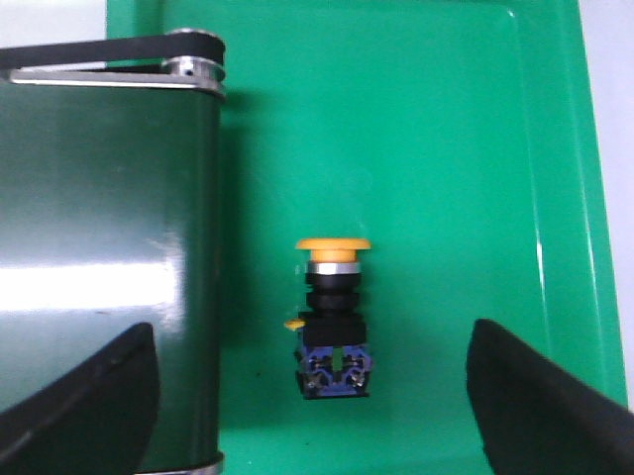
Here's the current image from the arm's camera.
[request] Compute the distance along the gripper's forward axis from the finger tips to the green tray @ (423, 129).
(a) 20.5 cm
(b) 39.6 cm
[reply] a
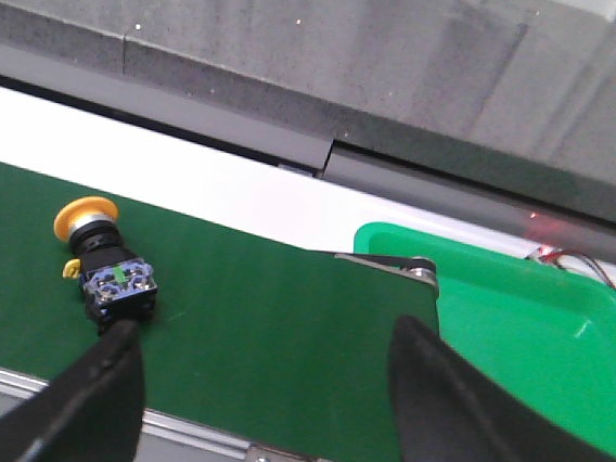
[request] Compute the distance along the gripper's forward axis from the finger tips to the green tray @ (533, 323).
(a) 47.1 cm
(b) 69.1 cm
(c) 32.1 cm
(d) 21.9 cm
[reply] c
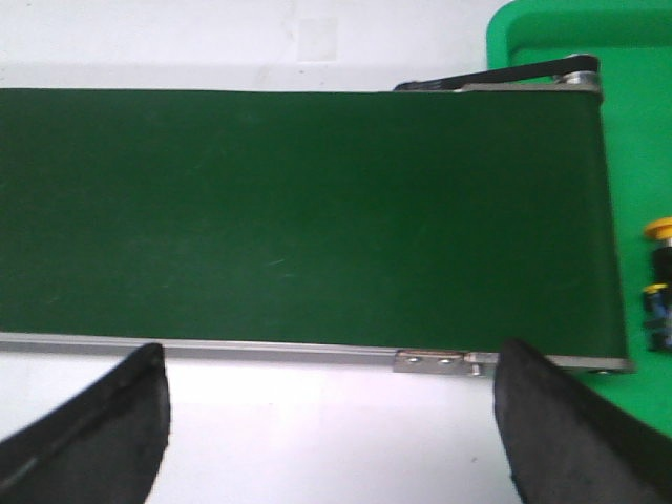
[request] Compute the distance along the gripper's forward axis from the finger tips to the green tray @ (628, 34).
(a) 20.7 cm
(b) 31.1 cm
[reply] b
